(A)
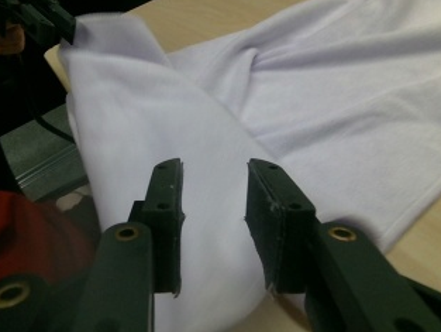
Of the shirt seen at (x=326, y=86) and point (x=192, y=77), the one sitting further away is point (x=192, y=77).
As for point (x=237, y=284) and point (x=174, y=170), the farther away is point (x=237, y=284).
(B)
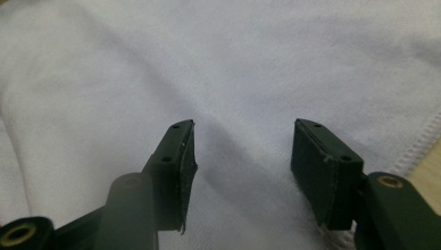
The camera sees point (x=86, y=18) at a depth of 21.6 centimetres.
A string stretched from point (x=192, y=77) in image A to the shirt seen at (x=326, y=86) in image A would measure 14.7 centimetres.
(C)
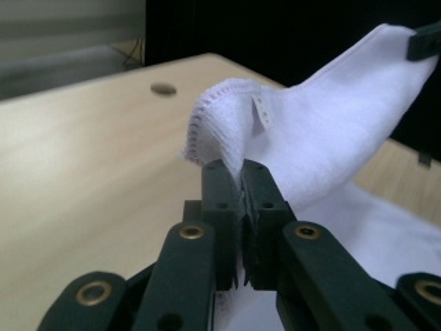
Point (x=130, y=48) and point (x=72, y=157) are 203.0 centimetres apart.
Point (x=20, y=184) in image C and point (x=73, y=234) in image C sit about 9.4 centimetres from each other.
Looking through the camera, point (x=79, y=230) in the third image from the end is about 30.0 centimetres away.
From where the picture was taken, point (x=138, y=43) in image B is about 18.8 centimetres away.
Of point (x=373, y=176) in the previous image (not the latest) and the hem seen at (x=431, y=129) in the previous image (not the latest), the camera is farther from the hem seen at (x=431, y=129) in the previous image (not the latest).
